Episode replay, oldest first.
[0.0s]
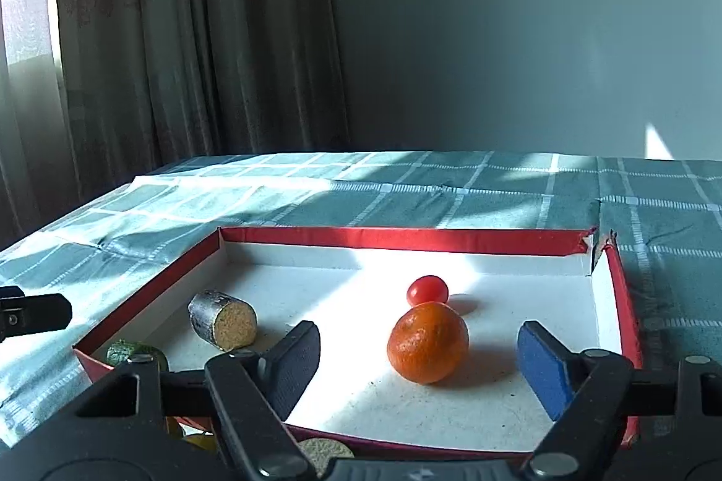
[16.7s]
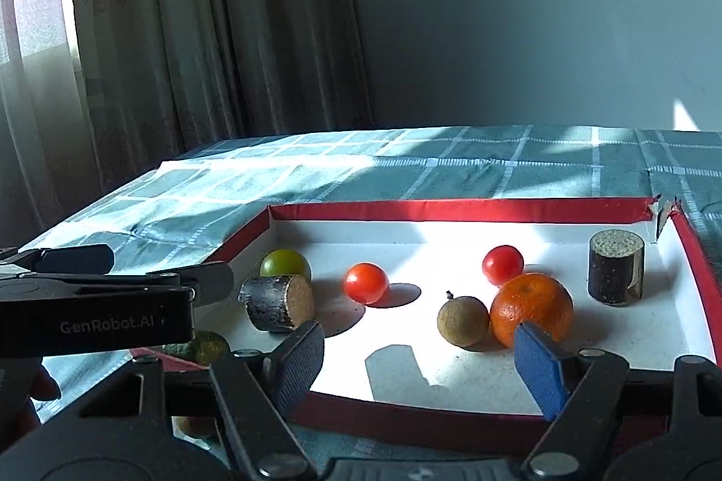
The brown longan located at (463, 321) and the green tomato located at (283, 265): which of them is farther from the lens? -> The green tomato
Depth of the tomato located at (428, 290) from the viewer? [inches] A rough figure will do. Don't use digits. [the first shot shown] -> Eleven inches
